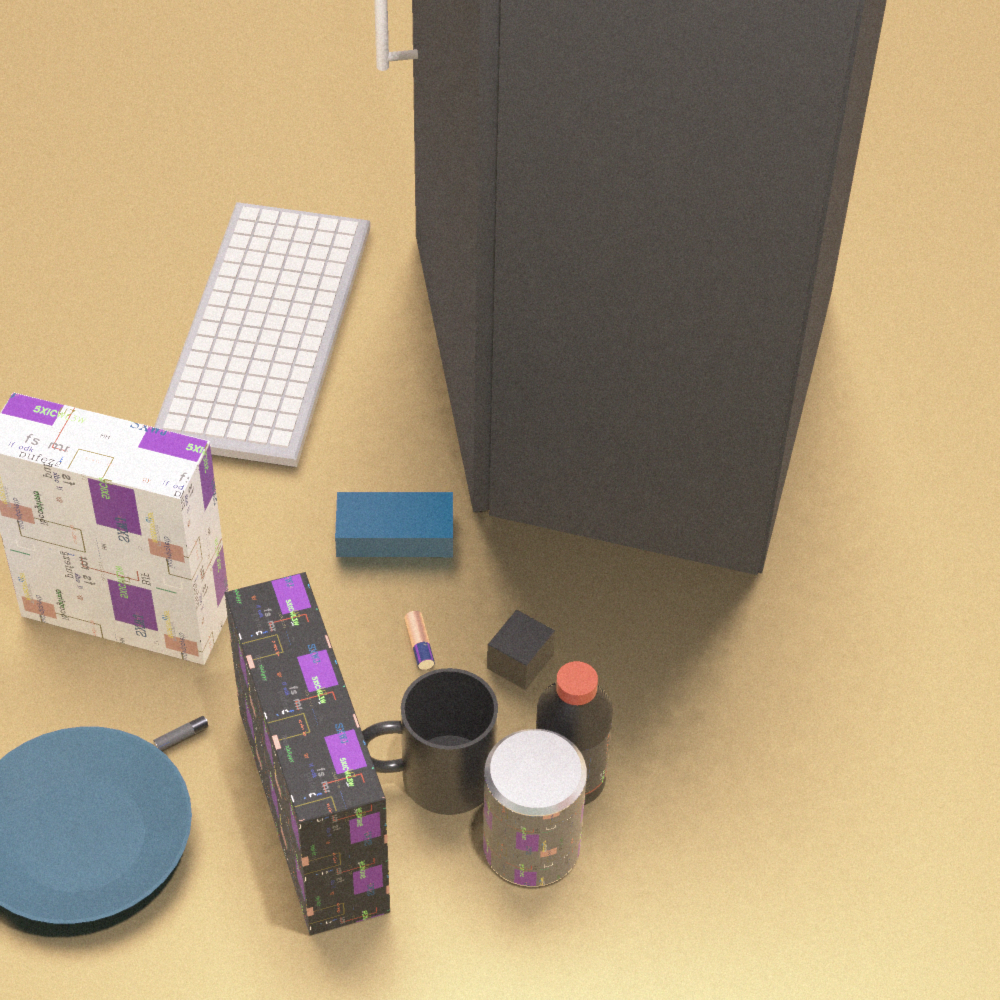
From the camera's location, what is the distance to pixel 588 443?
1.805m

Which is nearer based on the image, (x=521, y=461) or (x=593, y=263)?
(x=593, y=263)

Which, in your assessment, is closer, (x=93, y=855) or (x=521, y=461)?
(x=93, y=855)

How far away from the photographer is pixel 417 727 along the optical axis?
5.695 ft

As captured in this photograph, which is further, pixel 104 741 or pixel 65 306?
pixel 65 306

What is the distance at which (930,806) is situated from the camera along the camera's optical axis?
5.697 feet

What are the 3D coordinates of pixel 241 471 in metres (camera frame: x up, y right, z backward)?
(0.025, -0.223, -1.937)

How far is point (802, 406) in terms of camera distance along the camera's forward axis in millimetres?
1966

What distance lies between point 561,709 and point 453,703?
0.368 ft

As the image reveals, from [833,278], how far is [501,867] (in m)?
0.675

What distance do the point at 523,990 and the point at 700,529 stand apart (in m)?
0.425

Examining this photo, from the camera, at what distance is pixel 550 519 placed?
1893mm

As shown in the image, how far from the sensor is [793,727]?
178.0 centimetres

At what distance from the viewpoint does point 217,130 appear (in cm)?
221.2

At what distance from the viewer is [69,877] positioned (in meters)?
1.679

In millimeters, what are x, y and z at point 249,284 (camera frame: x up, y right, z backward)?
(198, -230, -2056)

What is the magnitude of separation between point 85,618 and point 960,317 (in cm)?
84.5
